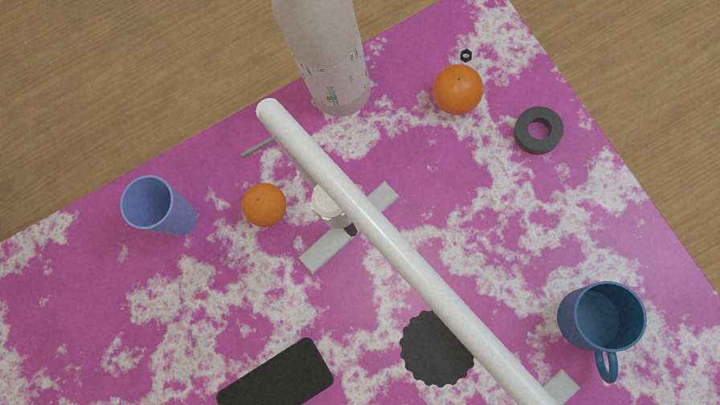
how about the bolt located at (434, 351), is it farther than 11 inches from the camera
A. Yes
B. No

A.

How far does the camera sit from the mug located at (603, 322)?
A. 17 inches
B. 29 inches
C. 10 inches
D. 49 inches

B.

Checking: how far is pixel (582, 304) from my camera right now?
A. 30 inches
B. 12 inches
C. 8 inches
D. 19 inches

A.

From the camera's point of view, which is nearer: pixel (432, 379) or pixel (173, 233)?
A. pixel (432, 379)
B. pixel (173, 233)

A.

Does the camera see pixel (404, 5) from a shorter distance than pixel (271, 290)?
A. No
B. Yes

A.

